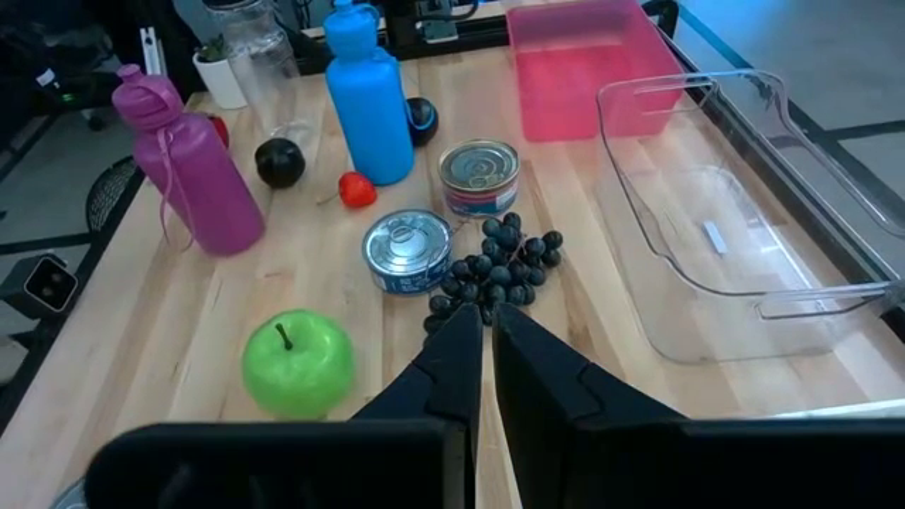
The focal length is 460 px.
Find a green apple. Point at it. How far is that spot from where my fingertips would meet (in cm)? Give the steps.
Where the fingertips would meet: pixel (493, 330), depth: about 10.9 cm
Green apple: pixel (297, 358), depth: about 32.2 cm
Forward = object depth - fingertip depth = 32.2 - 10.9 = 21.3 cm
Right of the fingertips: about -11.7 cm
Down from the fingertips: about 5.6 cm
Straight-line distance = sqrt(forward^2 + right^2 + down^2) = sqrt(21.3^2 + (-11.7)^2 + 5.6^2) = 24.9 cm
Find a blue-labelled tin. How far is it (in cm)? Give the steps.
Pixel: (406, 239)
Edge pixels: (362, 251), (448, 251)
Apparent size = 448 - 362 = 86 px
Physical size: about 8.0 cm
Distance from the camera = focal length * physical size / apparent size = 460 * 8.0 / 86 = 42.8 cm
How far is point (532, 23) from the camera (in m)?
0.69
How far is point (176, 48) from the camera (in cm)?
69.6
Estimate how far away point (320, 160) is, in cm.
58.6
